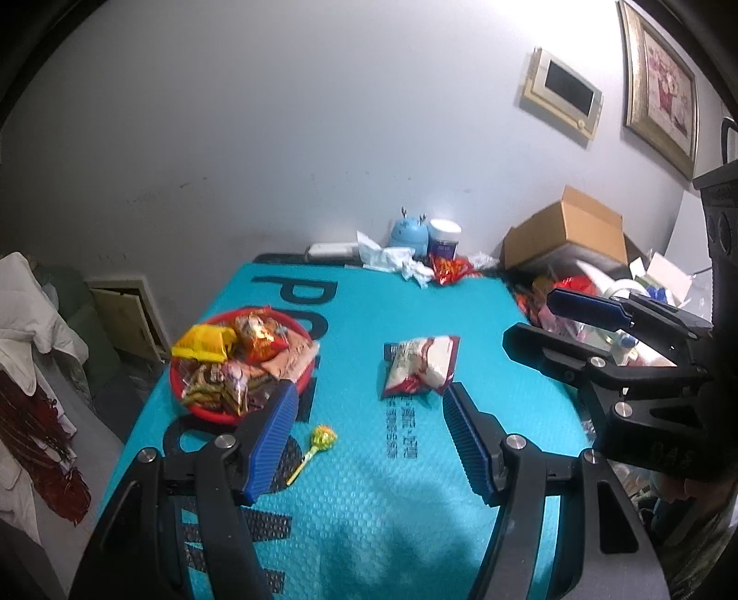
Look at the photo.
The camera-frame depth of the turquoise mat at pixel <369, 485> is 9.8 inches.
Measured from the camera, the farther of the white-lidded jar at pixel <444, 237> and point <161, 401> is the white-lidded jar at pixel <444, 237>.
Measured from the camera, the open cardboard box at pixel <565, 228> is 16.5 inches away.
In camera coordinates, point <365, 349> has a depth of 16.1 inches.
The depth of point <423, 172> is 22.1 inches.
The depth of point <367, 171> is 22.1 inches.
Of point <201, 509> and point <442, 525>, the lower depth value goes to point <201, 509>.
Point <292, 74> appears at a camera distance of 16.6 inches.
